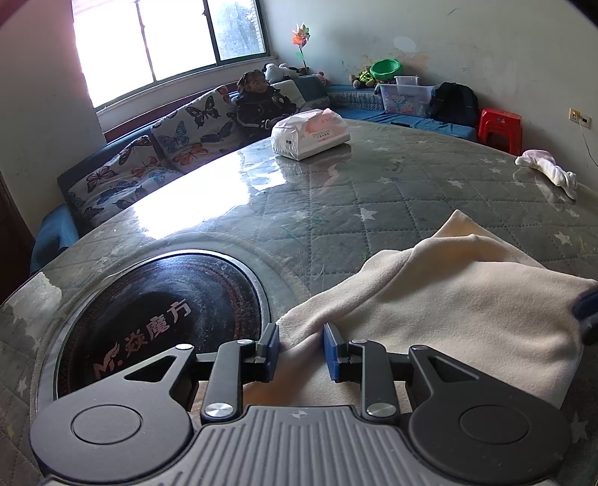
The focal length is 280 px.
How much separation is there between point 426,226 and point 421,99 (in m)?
1.941

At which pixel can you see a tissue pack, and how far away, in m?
(310,135), 0.427 m

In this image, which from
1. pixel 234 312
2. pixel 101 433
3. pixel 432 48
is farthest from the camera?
pixel 432 48

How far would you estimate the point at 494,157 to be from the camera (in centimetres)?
37.3

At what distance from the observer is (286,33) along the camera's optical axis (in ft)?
7.356

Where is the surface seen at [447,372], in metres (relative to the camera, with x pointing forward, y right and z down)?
(0.080, 0.050, 0.037)

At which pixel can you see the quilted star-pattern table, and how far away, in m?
[374,209], 0.291 m

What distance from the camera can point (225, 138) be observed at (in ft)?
5.573

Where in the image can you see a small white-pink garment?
(546, 168)

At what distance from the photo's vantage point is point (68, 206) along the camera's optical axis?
1.181 metres

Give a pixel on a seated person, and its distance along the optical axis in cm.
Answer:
(258, 101), 165.7 cm

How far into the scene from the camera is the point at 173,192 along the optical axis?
43.9cm

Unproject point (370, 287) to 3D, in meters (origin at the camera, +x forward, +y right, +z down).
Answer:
(0.169, 0.044, 0.015)

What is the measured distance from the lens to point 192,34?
1.934 metres

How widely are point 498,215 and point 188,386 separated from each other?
12.72 inches

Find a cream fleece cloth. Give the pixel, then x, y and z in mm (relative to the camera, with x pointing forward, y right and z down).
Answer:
(460,310), at (146, 96, 29)

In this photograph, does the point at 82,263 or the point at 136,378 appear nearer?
the point at 136,378

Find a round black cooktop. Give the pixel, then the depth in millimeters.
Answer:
[161, 314], 228 millimeters

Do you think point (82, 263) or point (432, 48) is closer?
point (82, 263)

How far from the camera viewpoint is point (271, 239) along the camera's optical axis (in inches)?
11.03

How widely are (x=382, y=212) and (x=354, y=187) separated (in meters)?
0.069

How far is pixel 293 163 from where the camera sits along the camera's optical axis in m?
0.431
